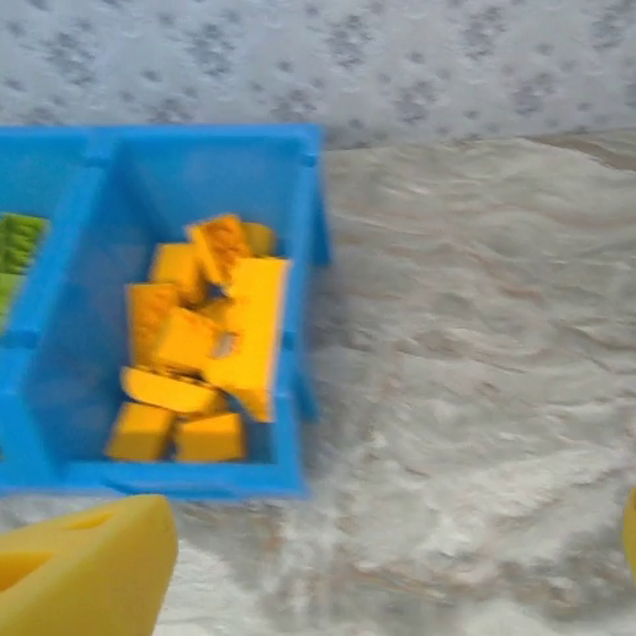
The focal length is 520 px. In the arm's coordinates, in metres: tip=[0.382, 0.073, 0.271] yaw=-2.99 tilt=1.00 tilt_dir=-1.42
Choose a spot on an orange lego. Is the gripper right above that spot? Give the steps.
Orange lego: at (210, 437)
Spot straight below the gripper: (403, 600)
Error right in the image ≈ -0.126 m
Error up in the image ≈ 0.096 m
Image right, in the arm's axes = (cos(yaw), sin(yaw)) = (cos(-2.99), sin(-2.99)) = (-0.989, -0.151)
Image up, in the arm's axes = (-sin(yaw), cos(yaw)) = (0.151, -0.989)
Move = error right × image right + error up × image up = -0.126 × (-0.989, -0.151) + 0.096 × (0.151, -0.989) = (0.139, -0.076) m
Goal = tip + move = (0.382, 0.073) + (0.139, -0.076) = (0.521, -0.003) m
Length of the move = √(0.139² + (-0.076)²) = 0.158 m
Lined up (within 0.02 m)? 0.158 ≥ 0.02, so no
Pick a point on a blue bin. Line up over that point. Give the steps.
Blue bin: at (147, 179)
Spot straight below the gripper: (403, 600)
Error right in the image ≈ -0.181 m
Error up in the image ≈ 0.272 m
Image right, in the arm's axes = (cos(yaw), sin(yaw)) = (cos(-2.99), sin(-2.99)) = (-0.989, -0.151)
Image up, in the arm's axes = (-sin(yaw), cos(yaw)) = (0.151, -0.989)
Move = error right × image right + error up × image up = -0.181 × (-0.989, -0.151) + 0.272 × (0.151, -0.989) = (0.220, -0.242) m
Goal = tip + move = (0.382, 0.073) + (0.220, -0.242) = (0.602, -0.169) m
Length of the move = √(0.220² + (-0.242)²) = 0.327 m
Lined up already (within 0.02 m)? 0.327 ≥ 0.02, so no
